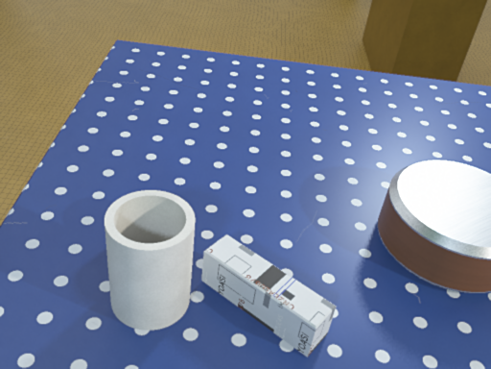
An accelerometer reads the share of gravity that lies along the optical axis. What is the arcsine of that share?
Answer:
38°
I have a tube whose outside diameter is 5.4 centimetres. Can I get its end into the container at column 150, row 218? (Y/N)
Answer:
N
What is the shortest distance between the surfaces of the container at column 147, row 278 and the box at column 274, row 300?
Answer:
0.9 centimetres
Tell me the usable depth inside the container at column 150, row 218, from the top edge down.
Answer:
5.1 centimetres
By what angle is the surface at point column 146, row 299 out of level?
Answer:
90°
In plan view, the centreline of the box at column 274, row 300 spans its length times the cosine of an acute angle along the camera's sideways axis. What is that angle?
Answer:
39°
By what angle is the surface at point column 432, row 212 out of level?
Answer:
0°
